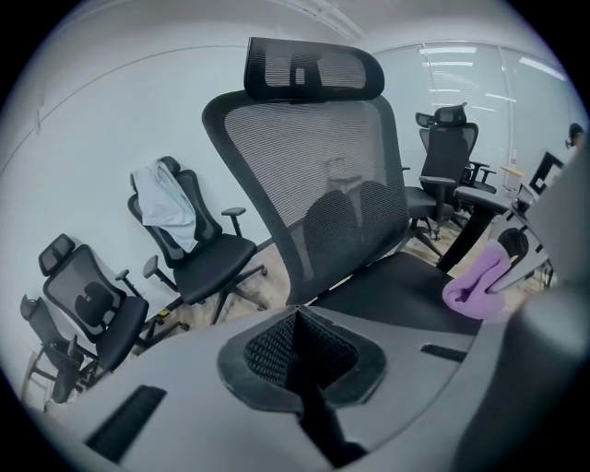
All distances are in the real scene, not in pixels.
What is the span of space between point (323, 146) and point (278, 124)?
10.4 centimetres

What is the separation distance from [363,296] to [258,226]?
1169 millimetres

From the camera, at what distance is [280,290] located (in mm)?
1004

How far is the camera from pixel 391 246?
43.3 centimetres

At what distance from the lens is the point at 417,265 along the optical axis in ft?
1.337

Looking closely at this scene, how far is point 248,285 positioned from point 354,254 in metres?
0.979

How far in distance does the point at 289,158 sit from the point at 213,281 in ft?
2.190

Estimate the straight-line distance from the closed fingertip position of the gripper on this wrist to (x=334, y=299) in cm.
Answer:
35.0

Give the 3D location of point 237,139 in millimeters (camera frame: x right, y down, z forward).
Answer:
(-105, -183, 214)

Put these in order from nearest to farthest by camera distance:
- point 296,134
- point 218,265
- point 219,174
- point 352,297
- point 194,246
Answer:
point 296,134, point 352,297, point 218,265, point 194,246, point 219,174

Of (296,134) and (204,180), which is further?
(204,180)

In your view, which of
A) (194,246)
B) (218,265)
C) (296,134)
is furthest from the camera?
(194,246)

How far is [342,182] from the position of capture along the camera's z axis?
302mm

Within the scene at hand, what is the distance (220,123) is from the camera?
0.635 feet

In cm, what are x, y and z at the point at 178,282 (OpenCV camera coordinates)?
(-65.6, 24.5, 63.5)

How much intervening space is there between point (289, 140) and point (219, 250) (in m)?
0.818

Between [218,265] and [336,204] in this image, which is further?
[218,265]

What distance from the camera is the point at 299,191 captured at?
274mm

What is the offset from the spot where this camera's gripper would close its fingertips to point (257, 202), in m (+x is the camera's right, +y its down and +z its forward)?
(-0.076, -0.121, 0.137)

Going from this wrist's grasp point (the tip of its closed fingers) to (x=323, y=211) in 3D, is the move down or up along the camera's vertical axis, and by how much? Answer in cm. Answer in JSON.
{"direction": "up", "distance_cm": 11.5}

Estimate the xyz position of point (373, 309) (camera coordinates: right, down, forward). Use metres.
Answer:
(0.228, 0.202, 0.345)

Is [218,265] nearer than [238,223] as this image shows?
Yes

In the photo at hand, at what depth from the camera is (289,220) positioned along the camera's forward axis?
0.277 metres

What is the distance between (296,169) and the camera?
263mm

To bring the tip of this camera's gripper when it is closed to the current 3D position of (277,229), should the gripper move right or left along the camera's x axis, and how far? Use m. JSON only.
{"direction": "left", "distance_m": 0.042}

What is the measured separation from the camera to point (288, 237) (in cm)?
27.9

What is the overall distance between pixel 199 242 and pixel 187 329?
2.323 feet
